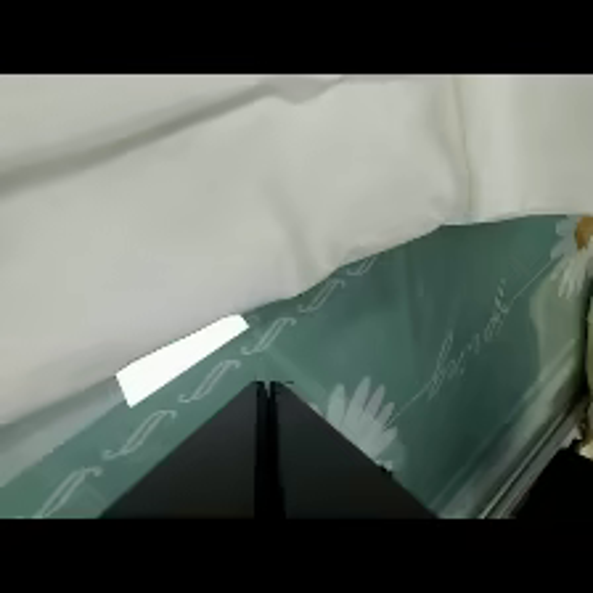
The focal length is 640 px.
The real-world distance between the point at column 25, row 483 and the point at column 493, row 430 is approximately 0.378 m.
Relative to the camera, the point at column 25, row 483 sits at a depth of 0.225 m.
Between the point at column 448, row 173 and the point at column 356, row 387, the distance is 0.127 m.
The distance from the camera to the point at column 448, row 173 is 0.343 m.
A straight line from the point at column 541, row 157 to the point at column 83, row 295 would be 0.286 m long.
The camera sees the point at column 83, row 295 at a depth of 0.223 m.
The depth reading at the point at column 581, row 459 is 0.591 m.
